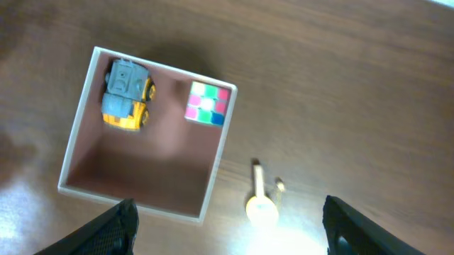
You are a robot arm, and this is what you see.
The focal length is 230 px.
- Please report the distance between the fingertips and the multicoloured puzzle cube near (208, 96). Report lengths in centimetres. Roughly is fine. Digits only.
= 26
